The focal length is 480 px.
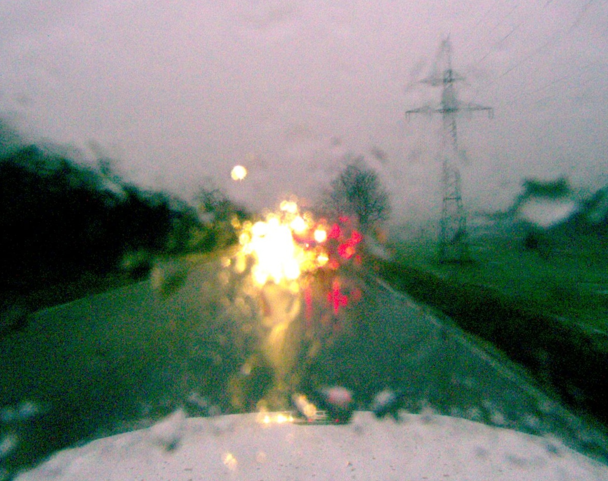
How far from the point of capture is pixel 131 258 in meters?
24.6

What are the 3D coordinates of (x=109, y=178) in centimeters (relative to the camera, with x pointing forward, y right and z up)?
(2422, -990, 314)

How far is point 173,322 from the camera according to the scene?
8411mm

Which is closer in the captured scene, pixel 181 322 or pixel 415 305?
pixel 181 322

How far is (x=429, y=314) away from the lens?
28.8ft

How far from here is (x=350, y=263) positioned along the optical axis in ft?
61.2

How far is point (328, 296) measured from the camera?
18.8 meters

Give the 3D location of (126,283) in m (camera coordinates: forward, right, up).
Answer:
(15.02, -5.59, -1.32)

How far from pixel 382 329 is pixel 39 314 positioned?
699 cm

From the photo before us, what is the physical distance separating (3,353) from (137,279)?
10.2m

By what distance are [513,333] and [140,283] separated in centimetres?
1193

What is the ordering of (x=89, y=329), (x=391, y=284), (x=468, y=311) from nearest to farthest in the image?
(x=89, y=329), (x=468, y=311), (x=391, y=284)

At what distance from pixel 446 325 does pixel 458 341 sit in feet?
2.42

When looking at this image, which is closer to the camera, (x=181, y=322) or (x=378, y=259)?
(x=181, y=322)

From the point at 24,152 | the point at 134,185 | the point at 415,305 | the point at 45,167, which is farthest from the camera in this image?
the point at 134,185

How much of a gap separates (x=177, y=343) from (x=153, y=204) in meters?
25.7

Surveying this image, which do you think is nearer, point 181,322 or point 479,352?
point 479,352

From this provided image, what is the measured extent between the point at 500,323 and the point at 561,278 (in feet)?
137

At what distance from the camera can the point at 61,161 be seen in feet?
70.7

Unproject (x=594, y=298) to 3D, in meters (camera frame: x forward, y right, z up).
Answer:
(31.12, 19.10, -3.78)

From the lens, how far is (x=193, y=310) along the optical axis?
9.62m

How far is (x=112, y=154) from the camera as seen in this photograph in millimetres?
23976

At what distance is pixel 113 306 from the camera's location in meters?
10.3
